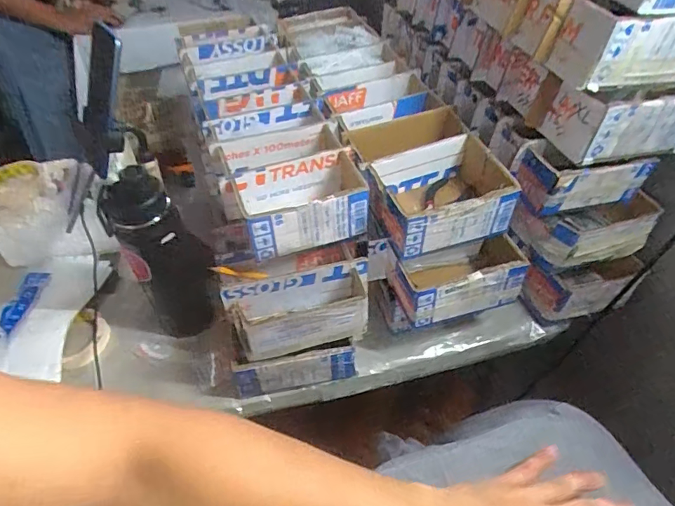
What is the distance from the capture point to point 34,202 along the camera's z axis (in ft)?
2.491

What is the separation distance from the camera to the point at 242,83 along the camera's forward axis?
785 mm

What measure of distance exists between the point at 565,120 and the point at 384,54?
42.3cm

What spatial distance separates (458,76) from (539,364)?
48.3cm

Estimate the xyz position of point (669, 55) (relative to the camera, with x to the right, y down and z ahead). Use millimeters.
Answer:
(343, -204, 484)

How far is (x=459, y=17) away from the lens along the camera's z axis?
0.717m

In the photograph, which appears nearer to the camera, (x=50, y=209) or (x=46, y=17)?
(x=50, y=209)

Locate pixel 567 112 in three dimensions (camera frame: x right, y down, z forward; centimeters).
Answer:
(27.3, -16.7, 55.5)

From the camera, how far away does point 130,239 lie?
1.859 feet

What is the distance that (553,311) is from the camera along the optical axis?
66.7cm

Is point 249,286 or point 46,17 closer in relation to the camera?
point 249,286

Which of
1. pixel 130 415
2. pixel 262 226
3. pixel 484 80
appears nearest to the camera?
pixel 130 415

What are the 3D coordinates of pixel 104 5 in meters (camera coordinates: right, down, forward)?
(-0.700, -0.747, 1.409)

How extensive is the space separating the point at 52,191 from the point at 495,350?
2.461ft

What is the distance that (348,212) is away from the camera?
22.65 inches

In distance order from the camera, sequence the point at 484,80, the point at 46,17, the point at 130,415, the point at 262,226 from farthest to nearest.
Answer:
the point at 46,17 → the point at 484,80 → the point at 262,226 → the point at 130,415

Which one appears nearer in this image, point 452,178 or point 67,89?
point 452,178

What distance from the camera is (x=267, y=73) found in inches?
31.22

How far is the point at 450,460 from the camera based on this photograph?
0.439 m

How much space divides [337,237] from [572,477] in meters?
0.352

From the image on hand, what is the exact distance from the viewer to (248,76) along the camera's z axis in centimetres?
77.4

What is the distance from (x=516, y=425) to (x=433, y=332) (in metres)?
0.241

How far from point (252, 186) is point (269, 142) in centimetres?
8.7
